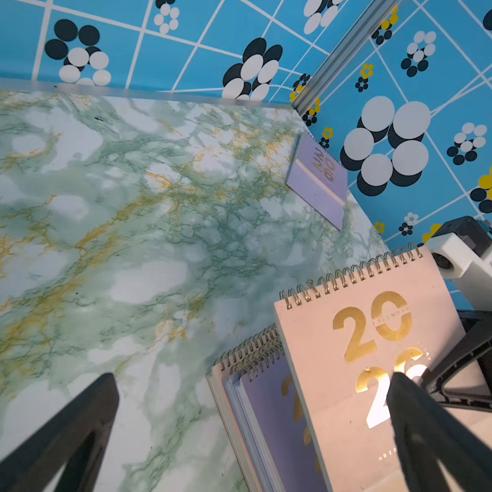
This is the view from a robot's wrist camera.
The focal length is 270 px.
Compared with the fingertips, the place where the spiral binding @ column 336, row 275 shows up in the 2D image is higher.
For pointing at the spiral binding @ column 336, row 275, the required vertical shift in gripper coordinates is down.
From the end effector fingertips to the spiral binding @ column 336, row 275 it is 0.159 m.
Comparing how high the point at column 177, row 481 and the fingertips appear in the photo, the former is lower.
